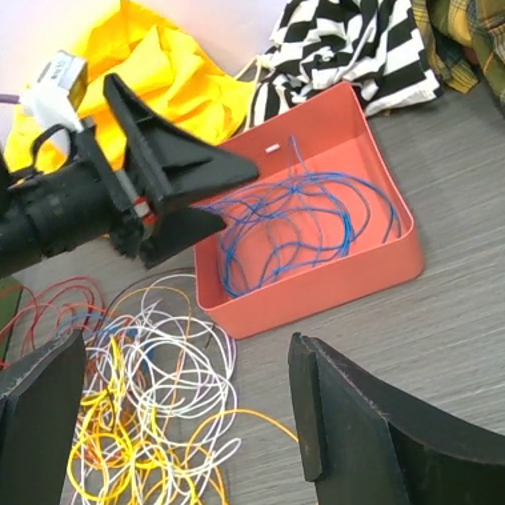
**Lateral offset direction of the orange tray at (x=329, y=128) relative to the TCP: left or right?**
right

**I need the approach-axis distance from the fingertips to the orange tray at (x=329, y=128). (in inches) Number only.**
15.1

